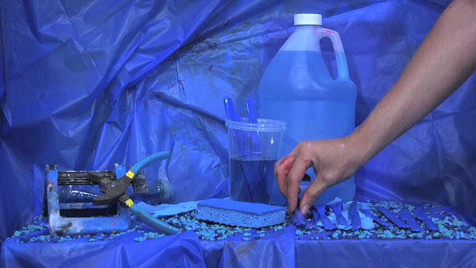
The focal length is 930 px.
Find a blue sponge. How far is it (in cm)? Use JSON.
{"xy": [240, 213], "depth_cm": 130.2}
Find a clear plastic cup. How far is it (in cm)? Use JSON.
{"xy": [253, 158], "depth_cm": 139.5}
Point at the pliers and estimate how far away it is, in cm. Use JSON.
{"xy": [123, 198], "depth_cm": 130.4}
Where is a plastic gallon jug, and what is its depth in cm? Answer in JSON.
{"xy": [309, 95], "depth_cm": 145.8}
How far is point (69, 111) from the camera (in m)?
1.491
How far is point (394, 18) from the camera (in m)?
1.540
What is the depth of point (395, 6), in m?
1.540
